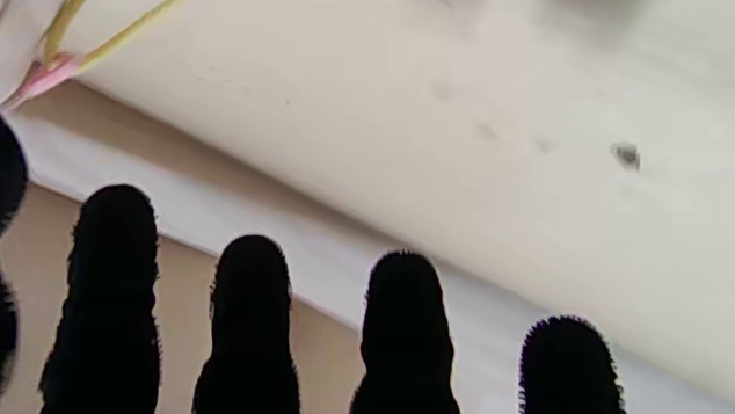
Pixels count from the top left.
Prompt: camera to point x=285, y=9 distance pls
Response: 23.4 centimeters or so.

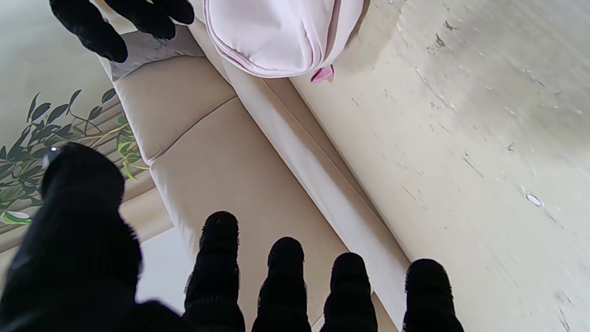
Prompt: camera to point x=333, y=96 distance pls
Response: 43.8 centimeters or so.

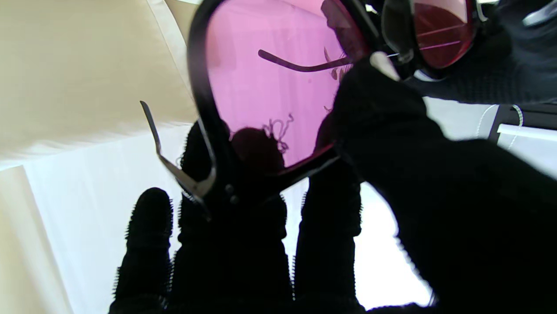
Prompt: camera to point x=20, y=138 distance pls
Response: 27.0 centimeters or so.

